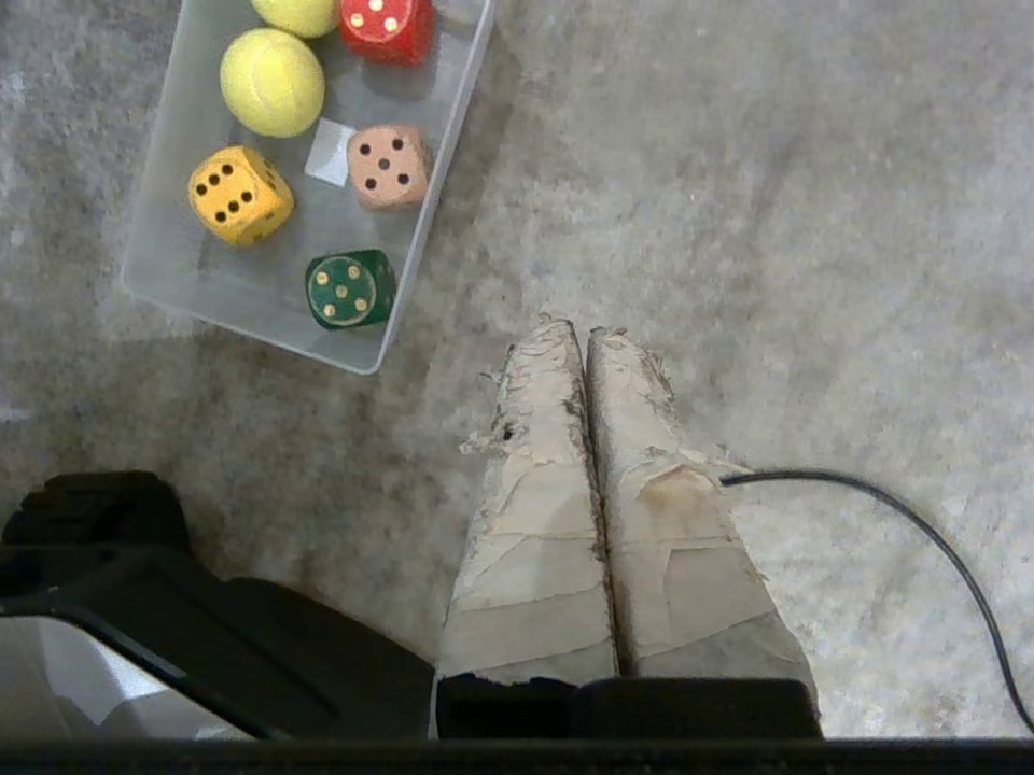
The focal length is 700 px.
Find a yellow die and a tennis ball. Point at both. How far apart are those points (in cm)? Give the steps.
Yellow die: pixel (239, 194), depth: about 45.8 cm
Tennis ball: pixel (271, 80), depth: about 44.1 cm
Gap in the image plane: about 7.4 cm
Depth gap = 45.8 - 44.1 = 1.7 cm
Total distance = sqrt(gap in the image plane^2 + depth gap^2) = sqrt(7.4^2 + 1.7^2) = 7.6 cm
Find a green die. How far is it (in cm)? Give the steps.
Pixel: (349, 290)
Opposite edges: (306, 296), (395, 283)
Size in pixels = sqrt((395 - 306)^2 + (296 - 283)^2) = 90 px
Physical size: about 6.0 cm
Depth = focal length * physical size / size in pixels = 700 * 6.0 / 90 = 46.7 cm
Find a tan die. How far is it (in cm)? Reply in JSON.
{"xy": [389, 166], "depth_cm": 45.7}
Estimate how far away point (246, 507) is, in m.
0.55
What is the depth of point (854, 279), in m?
0.50
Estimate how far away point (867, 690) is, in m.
0.55
